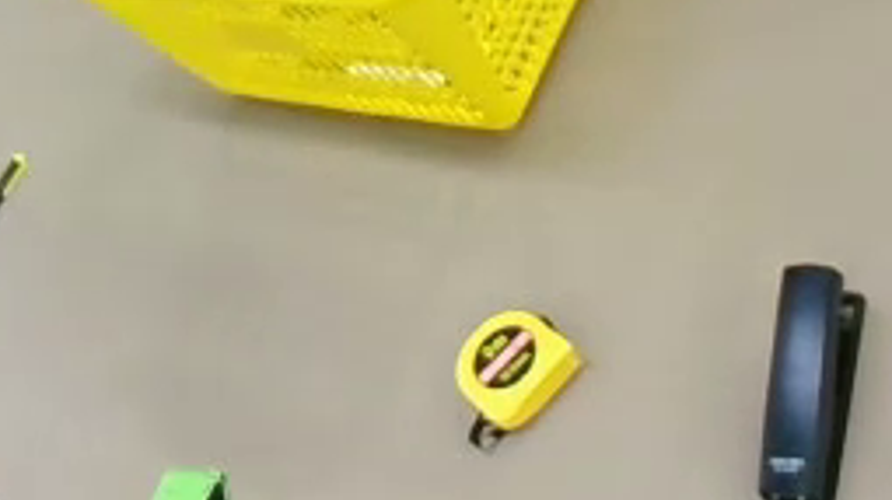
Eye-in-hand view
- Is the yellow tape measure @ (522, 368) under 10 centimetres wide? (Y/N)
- Y
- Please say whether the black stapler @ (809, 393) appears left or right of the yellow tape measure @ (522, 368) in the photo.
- Right
